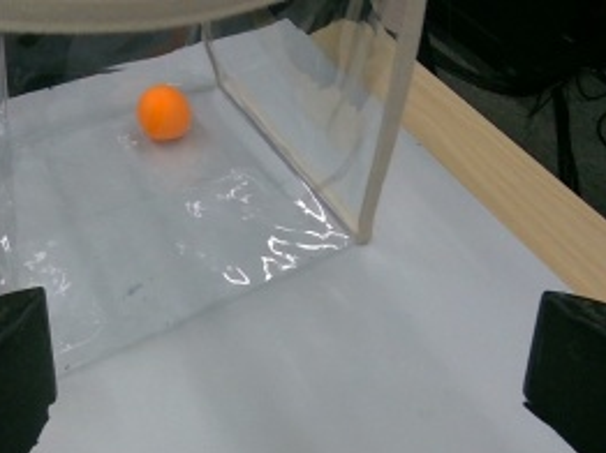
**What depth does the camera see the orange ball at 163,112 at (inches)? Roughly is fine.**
15 inches.

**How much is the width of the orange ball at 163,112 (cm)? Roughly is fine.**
4 centimetres.

